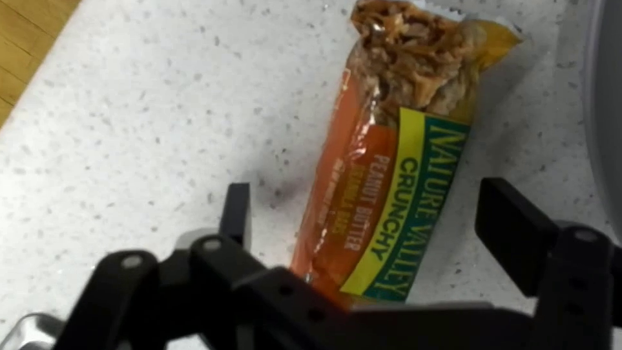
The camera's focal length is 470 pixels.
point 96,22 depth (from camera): 6 inches.
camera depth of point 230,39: 6 inches.
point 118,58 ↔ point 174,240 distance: 3 inches.
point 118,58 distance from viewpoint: 6 inches.
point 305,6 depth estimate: 6 inches.
